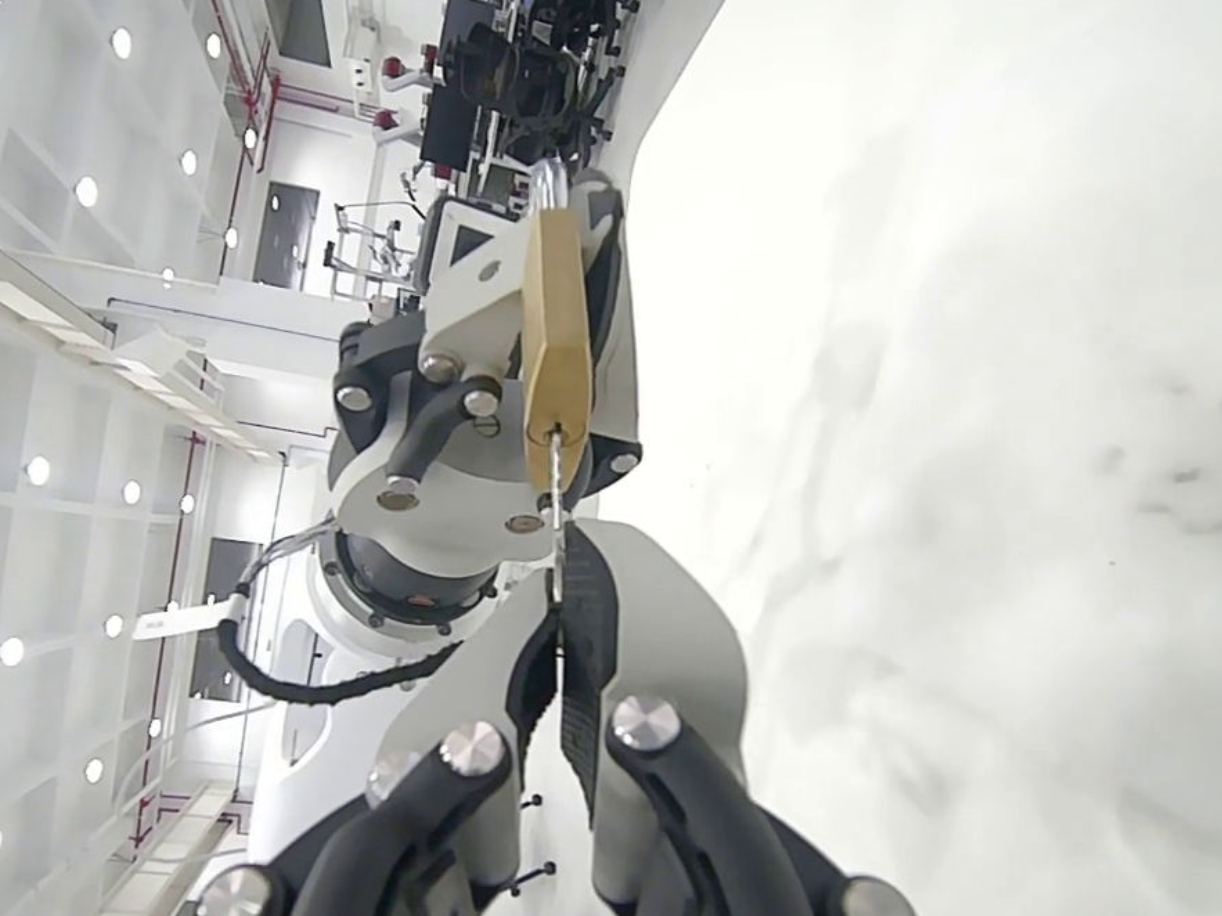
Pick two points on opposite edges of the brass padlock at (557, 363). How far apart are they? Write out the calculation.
True size ≈ 5.4 cm
Edges: (557, 202), (557, 500)
Size in pixels = 500 − 202 = 298 px
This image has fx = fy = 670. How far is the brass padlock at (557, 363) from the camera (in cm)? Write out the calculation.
Depth = focal length × true size / size in pixels = 670 × 5.4 / 298 = 12.1 cm
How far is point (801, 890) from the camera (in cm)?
6.8
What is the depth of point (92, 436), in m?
4.882
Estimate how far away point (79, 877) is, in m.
5.132
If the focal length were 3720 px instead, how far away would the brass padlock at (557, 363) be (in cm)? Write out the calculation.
Depth = focal length × true size / size in pixels = 3720 × 5.4 / 298 = 67.4 cm
